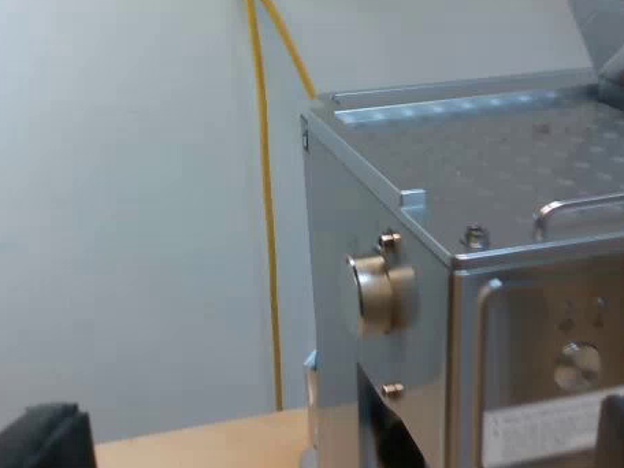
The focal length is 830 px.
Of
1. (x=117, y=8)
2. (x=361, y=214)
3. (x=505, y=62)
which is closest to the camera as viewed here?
(x=361, y=214)

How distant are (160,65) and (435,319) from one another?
803 millimetres

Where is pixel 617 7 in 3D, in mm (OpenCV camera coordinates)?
(152, -113, 421)

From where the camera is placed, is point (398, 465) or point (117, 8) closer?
point (398, 465)

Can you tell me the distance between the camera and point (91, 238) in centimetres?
107.8

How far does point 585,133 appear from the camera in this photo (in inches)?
15.67

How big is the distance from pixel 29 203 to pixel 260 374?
403mm

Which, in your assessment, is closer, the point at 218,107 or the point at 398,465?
the point at 398,465

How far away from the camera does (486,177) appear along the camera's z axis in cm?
34.4

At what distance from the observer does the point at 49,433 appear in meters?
0.10

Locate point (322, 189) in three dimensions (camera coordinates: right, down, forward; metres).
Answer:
(0.006, -0.025, 0.458)

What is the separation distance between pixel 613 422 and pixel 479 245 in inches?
6.90

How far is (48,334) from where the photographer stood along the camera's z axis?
1.11 meters

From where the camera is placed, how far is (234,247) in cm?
113.3

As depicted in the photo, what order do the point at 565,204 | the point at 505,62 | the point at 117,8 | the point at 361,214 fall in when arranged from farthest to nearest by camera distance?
1. the point at 505,62
2. the point at 117,8
3. the point at 361,214
4. the point at 565,204

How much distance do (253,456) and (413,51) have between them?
62.6 centimetres

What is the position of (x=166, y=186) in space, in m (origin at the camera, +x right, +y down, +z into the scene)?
(-0.188, -0.061, 1.082)

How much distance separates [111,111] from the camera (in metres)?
1.03

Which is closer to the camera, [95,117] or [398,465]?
[398,465]

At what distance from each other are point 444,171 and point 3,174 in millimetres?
798

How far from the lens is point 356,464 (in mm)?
442

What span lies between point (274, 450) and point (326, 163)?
34.6 cm

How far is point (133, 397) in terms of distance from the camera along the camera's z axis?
3.844 feet
